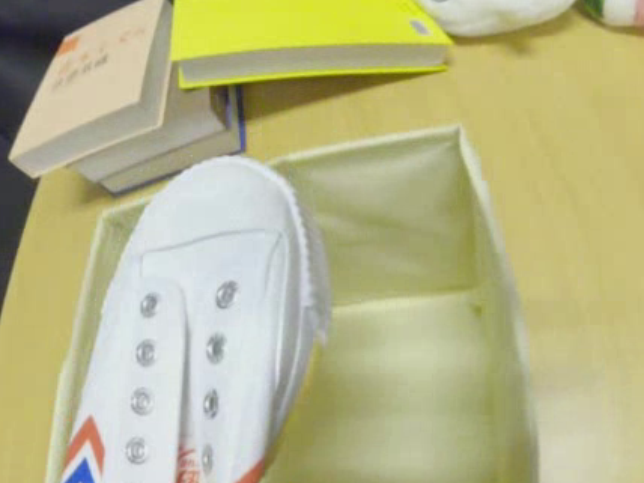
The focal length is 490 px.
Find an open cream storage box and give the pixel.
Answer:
(501, 378)

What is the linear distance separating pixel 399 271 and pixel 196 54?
278 millimetres

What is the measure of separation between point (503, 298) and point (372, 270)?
11.9 cm

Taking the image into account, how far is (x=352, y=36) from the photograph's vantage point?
1.354 feet

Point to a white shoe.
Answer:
(193, 349)

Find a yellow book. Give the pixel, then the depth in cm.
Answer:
(301,30), 41.6 cm

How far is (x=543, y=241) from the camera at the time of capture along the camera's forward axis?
12.98 inches

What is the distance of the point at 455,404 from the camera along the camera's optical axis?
0.273 metres

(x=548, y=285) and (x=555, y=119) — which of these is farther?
(x=555, y=119)

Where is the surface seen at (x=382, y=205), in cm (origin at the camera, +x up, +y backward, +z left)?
(2.0, -23.1, -2.9)

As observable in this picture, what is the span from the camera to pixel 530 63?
43.4 cm

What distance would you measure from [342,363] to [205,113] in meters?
0.274

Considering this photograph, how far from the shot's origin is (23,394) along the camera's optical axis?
15.58 inches

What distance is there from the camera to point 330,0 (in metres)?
0.461

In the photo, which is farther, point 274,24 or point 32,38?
point 32,38

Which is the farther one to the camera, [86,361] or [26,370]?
[26,370]

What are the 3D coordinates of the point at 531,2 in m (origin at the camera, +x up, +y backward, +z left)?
(0.274, -0.386, -0.219)

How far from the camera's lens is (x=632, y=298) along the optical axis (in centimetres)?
27.9

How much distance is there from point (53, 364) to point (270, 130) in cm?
34.6

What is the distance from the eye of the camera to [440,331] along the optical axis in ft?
0.992
